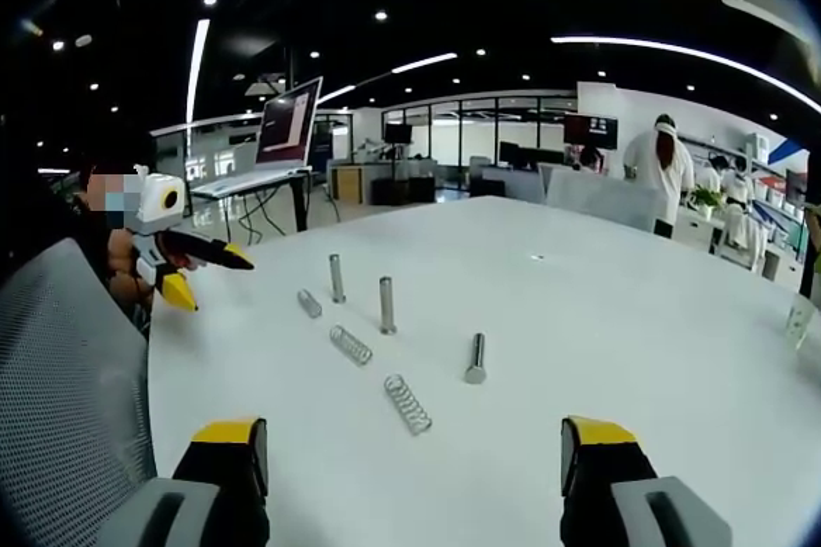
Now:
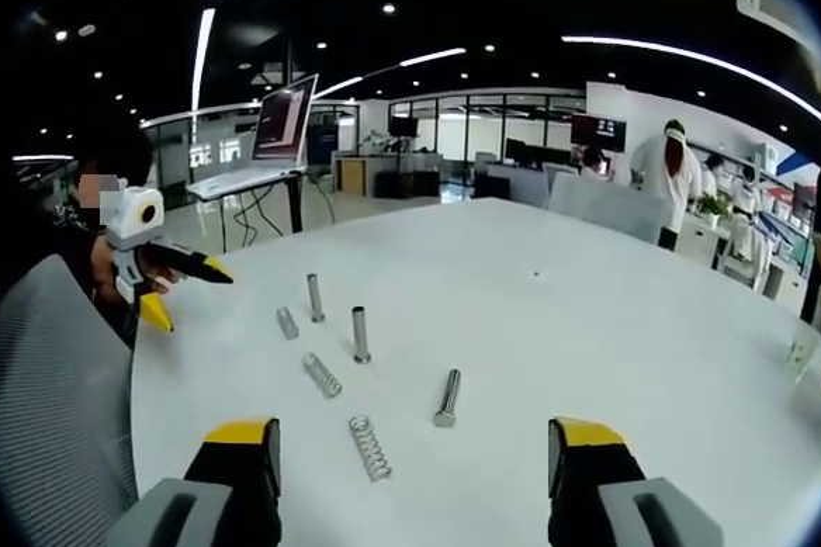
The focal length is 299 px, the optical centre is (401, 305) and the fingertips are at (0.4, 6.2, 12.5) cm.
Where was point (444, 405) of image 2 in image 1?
[475, 362]
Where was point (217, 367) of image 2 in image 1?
[241, 345]
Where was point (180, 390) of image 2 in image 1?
[202, 369]
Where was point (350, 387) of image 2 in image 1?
[380, 354]
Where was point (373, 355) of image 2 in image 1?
[398, 327]
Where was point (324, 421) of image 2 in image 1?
[355, 386]
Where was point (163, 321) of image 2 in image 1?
[188, 300]
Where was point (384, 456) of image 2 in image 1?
[423, 409]
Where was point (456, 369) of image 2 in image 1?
[479, 333]
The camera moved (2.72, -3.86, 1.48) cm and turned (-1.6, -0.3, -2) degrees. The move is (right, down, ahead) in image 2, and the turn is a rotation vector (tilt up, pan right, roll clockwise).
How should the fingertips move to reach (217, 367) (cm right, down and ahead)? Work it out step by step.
In image 1: (241, 345)
Lens distortion: too large to triangulate
Depth ≈ 28.3 cm
Right of the camera ≈ -20.6 cm
Down from the camera ≈ 7.0 cm
Offset = (right, down, depth) - fingertips = (-20.6, 7.0, 28.3) - (0.4, 6.2, 12.5) = (-21.0, 0.8, 15.8) cm
Between the fingers? no
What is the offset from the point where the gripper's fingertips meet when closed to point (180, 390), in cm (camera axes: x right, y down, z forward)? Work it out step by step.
In image 1: (202, 369)
Lens distortion: too large to triangulate
Depth ≈ 24.2 cm
Right of the camera ≈ -23.3 cm
Down from the camera ≈ 8.9 cm
Offset = (right, down, depth) - fingertips = (-23.3, 8.9, 24.2) - (0.4, 6.2, 12.5) = (-23.7, 2.7, 11.7) cm
Between the fingers? no
